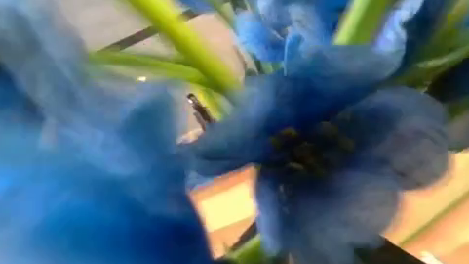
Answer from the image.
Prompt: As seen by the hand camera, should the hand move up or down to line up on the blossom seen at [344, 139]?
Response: up

